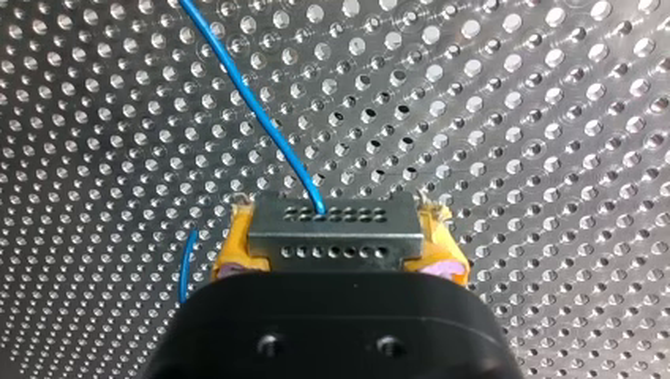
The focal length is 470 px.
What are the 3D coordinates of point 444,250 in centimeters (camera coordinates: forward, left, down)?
(11.9, -2.7, 1.2)

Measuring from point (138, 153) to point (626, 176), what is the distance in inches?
12.23

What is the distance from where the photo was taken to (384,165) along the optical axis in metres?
0.294

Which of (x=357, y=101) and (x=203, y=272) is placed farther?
(x=203, y=272)

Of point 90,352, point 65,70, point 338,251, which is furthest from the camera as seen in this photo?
point 90,352

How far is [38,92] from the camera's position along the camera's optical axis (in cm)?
32.7

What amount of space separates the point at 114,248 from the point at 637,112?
0.378m

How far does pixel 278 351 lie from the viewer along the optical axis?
76 millimetres

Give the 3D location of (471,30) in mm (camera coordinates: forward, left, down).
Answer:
(245, -69, -88)

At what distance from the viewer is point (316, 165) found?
305 millimetres

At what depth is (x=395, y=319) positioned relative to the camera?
7.9cm

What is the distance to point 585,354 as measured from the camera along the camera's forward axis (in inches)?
13.12

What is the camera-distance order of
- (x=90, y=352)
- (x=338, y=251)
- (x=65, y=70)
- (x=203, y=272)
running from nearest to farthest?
(x=338, y=251)
(x=65, y=70)
(x=203, y=272)
(x=90, y=352)

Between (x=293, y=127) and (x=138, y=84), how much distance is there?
0.105m

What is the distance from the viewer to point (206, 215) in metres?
0.350

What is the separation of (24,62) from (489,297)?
353 mm

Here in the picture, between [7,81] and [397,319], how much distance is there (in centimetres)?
36.2

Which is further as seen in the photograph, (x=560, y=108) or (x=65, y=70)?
(x=65, y=70)

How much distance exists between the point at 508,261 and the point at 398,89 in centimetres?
13.4

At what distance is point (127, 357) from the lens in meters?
0.468

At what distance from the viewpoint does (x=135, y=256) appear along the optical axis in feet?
1.272

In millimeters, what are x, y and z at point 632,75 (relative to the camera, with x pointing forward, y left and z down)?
(240, -149, -64)

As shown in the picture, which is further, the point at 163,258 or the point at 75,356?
the point at 75,356
